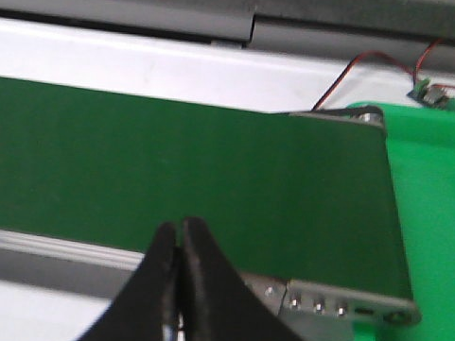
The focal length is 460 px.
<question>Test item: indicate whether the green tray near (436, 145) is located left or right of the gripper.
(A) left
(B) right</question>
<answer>B</answer>
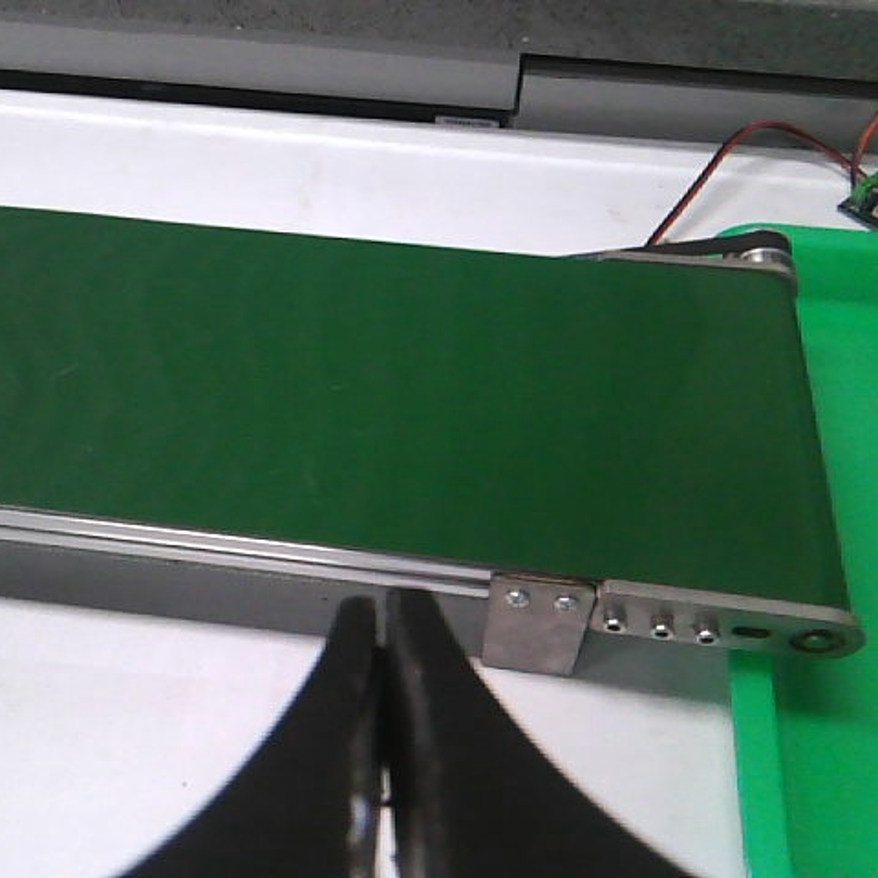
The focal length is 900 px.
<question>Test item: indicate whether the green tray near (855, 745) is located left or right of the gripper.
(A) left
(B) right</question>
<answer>B</answer>
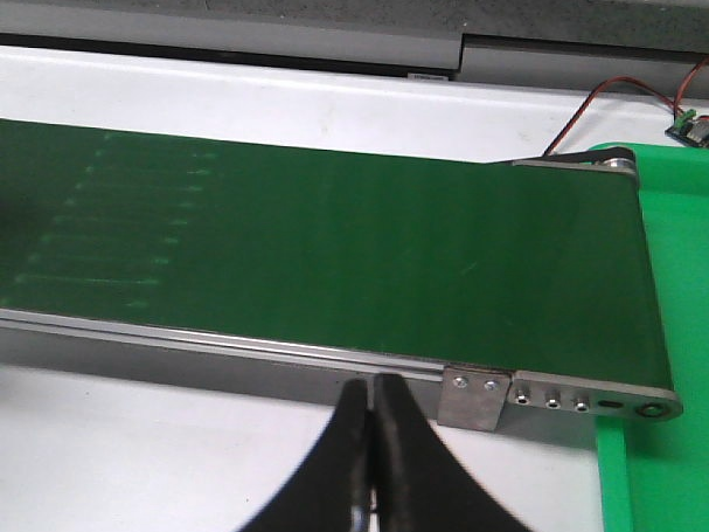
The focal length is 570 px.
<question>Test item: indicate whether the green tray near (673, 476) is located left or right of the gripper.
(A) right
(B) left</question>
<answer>A</answer>
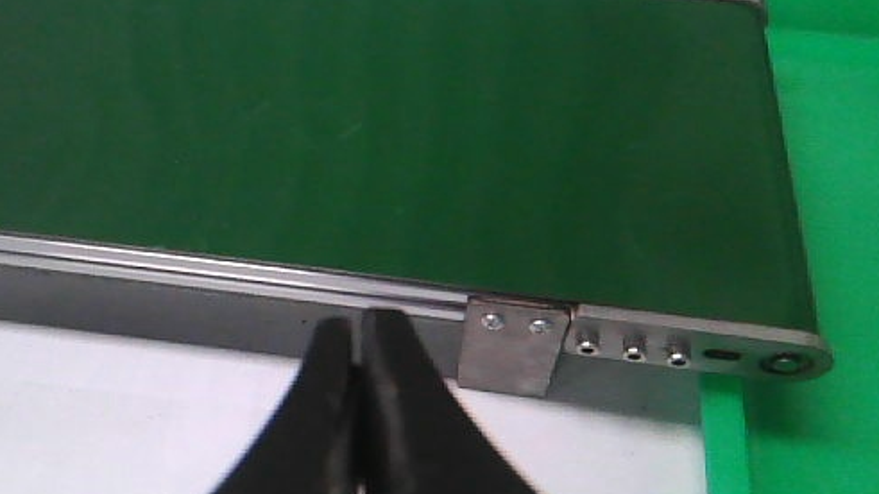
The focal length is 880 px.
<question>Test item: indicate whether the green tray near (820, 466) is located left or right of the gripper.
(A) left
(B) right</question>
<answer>B</answer>
